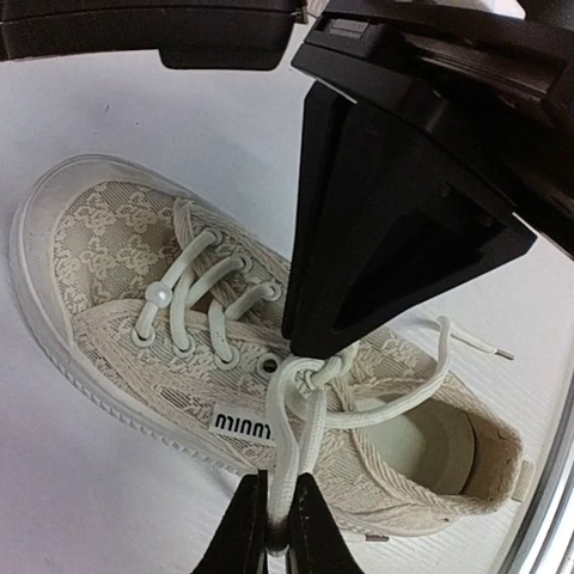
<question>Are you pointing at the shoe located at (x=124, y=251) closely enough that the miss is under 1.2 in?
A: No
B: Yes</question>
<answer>A</answer>
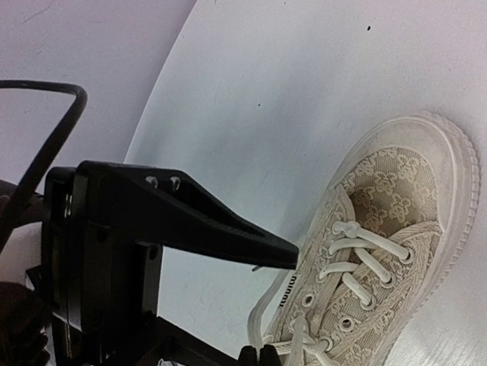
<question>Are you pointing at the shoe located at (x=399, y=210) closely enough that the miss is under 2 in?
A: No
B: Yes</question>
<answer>A</answer>
